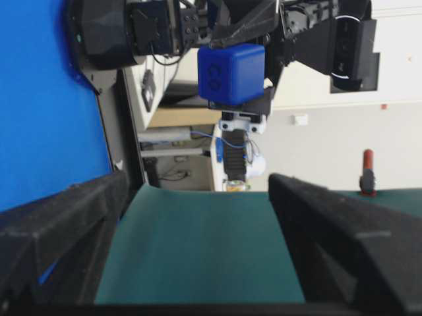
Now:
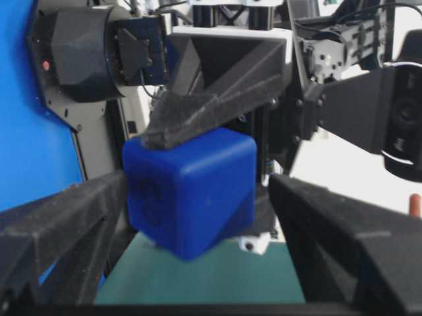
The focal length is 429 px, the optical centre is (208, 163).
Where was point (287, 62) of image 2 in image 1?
[276, 12]
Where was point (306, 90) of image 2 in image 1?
[286, 34]
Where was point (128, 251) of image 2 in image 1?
[134, 201]
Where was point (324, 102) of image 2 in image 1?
[296, 42]
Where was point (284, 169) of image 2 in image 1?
[275, 82]
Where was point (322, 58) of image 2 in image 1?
[293, 23]
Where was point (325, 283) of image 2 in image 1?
on the gripper
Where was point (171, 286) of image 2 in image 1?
[175, 224]
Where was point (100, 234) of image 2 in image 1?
on the gripper
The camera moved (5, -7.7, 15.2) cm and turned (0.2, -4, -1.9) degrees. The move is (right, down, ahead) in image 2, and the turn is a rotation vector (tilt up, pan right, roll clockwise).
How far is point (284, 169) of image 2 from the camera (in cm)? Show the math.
In image 1: (275, 82)
Lens distortion: small
Corrected for the turn = (275, 82) rotated by (-0.2, 4, 1.9) degrees = (309, 85)
Shift in y = 85 - 169 = -84 px
Pixels from centre = 85 - 163 = -78 px
Depth = (focal length × move down - pixels from centre × move ahead) / shift = (429 × (-7.7) - (-78) × 15.2) / (-84) = (-3303.3 - (-1185.6)) / (-84) = -2117.7 / (-84) = 25.2 cm
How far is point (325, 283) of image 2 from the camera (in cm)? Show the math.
In image 1: it moves with the camera, so can't triangulate
Depth by eye ≈ 11.9 cm
